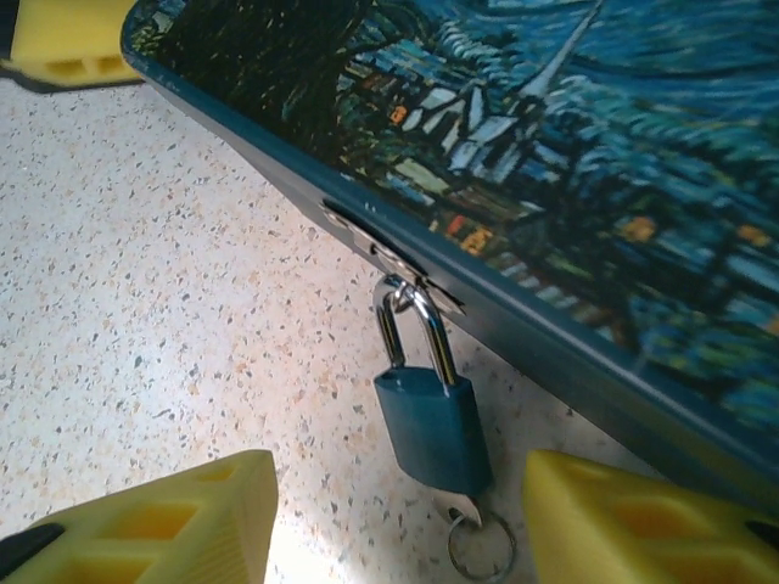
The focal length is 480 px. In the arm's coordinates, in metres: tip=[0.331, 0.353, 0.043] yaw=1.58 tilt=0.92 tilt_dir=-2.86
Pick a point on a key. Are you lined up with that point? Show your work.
Key: pixel (466, 516)
Going straight down, the gripper lands at: (420, 477)
Offset right in the picture ≈ 0.006 m
Offset up in the picture ≈ -0.009 m
Picture right, in the arm's axes = (cos(yaw), sin(yaw)) = (cos(1.58), sin(1.58)) = (-0.009, 1.000)
Picture up, in the arm's axes = (-sin(yaw), cos(yaw)) = (-1.000, -0.009)
Move = offset right · picture right + offset up · picture up = 0.006 · (-0.009, 1.000) + (-0.009) · (-1.000, -0.009) = (0.009, 0.006) m
Goal = tip + move = (0.331, 0.353) + (0.009, 0.006) = (0.340, 0.359) m
Length of the move = √(0.009² + 0.006²) = 0.011 m
Lined up (within 0.02 m)? 0.011 < 0.02, so yes
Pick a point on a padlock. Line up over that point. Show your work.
Padlock: pixel (432, 420)
Going straight down, the gripper lands at: (420, 477)
Offset right in the picture ≈ 0.006 m
Offset up in the picture ≈ 0.011 m
Picture right, in the arm's axes = (cos(yaw), sin(yaw)) = (cos(1.58), sin(1.58)) = (-0.009, 1.000)
Picture up, in the arm's axes = (-sin(yaw), cos(yaw)) = (-1.000, -0.009)
Move = offset right · picture right + offset up · picture up = 0.006 · (-0.009, 1.000) + 0.011 · (-1.000, -0.009) = (-0.011, 0.006) m
Goal = tip + move = (0.331, 0.353) + (-0.011, 0.006) = (0.320, 0.359) m
Length of the move = √((-0.011)² + 0.006²) = 0.013 m
Lined up to begin with (within 0.02 m)? 0.013 < 0.02, so yes
